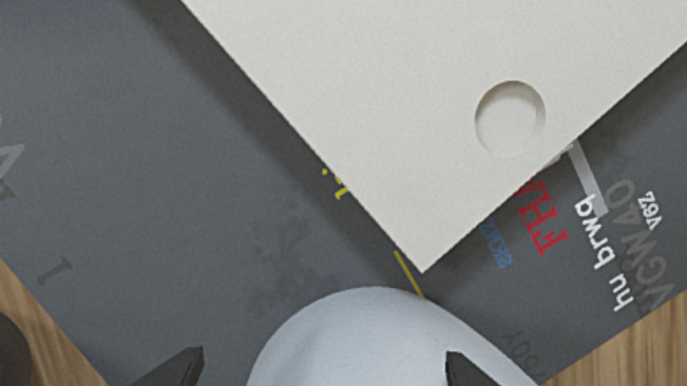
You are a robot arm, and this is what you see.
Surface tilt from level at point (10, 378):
85 deg
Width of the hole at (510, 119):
2.7 cm
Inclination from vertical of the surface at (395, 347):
4 deg
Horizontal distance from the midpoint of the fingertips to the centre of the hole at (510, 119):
9.1 cm
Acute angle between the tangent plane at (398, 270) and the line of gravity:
90 deg
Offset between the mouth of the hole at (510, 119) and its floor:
0.7 cm
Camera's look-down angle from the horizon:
72 deg
